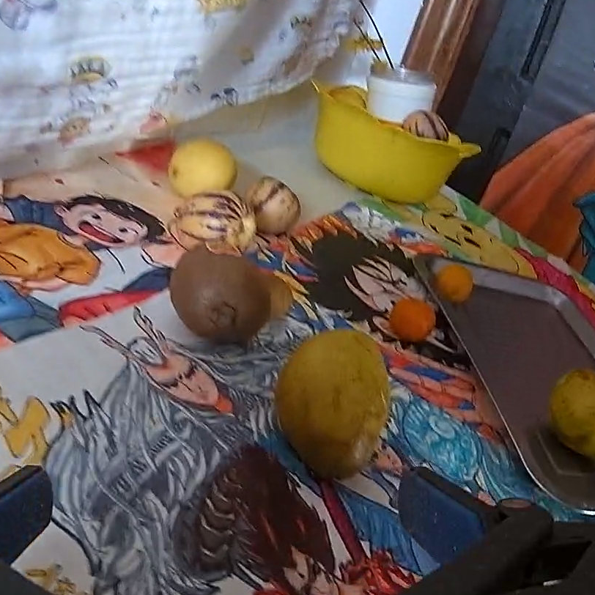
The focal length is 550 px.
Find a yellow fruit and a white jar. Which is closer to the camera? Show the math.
Yellow fruit: at (332, 401), depth ≈ 22.9 cm
White jar: at (397, 93), depth ≈ 55.0 cm
Comparison: 22.9 < 55.0
Closer to the camera: yellow fruit
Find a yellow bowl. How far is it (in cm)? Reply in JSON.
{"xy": [368, 153], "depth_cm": 57.4}
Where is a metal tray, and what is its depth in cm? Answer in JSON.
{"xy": [519, 331], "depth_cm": 44.2}
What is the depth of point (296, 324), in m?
0.348
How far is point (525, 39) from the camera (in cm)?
74.7
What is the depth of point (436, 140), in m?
0.533
